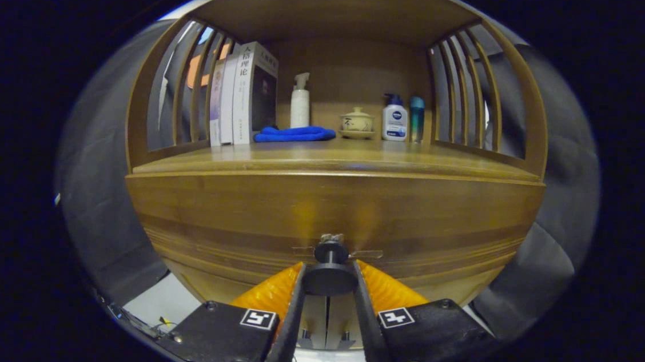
1. Of the surface at <215, 202> and the surface at <445, 85>, is the latter farther from the camera? True or false?
True.
2. Of the surface at <244, 117> and the surface at <374, 295>, is the latter farther from the camera? True or false?
False.
3. Of the surface at <390, 192> and the surface at <437, 88>, is the latter farther from the camera? True or false?
True.
